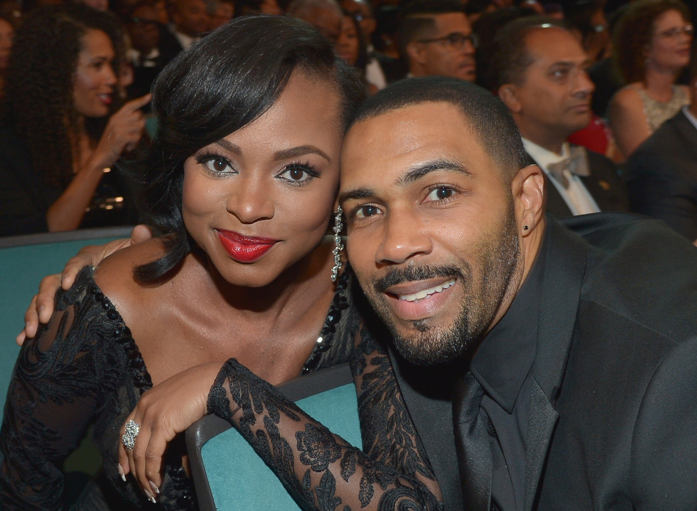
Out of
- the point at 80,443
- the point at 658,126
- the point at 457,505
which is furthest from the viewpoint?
the point at 658,126

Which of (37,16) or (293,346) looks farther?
(37,16)

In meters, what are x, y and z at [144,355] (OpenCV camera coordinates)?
(-0.58, 0.29, 1.92)

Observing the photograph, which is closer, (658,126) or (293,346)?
(293,346)

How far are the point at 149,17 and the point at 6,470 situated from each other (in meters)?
5.03

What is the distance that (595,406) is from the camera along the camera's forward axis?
1329 millimetres

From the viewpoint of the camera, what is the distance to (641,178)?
11.0 feet

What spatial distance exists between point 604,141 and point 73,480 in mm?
4210

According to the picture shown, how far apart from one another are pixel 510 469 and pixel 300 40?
1.18 m

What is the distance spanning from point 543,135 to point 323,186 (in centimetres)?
217

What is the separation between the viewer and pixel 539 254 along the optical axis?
1.62 meters

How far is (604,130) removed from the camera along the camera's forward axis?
5062mm

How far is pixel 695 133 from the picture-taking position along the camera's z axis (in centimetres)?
332

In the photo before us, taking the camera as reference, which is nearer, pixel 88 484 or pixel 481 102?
pixel 481 102

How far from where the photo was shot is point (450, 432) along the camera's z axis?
1682 mm

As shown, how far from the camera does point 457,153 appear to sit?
1505 mm

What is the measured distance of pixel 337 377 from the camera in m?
1.77

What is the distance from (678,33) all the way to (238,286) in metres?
4.00

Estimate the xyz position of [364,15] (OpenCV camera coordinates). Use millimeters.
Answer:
(177, -2603, 7266)

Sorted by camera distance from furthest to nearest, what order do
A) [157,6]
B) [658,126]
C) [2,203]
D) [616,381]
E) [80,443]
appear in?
[157,6]
[658,126]
[2,203]
[80,443]
[616,381]

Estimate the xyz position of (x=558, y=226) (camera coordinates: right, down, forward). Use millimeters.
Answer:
(523, -73, 1671)

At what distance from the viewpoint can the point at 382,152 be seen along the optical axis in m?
1.53

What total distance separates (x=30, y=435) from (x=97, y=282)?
1.46 feet
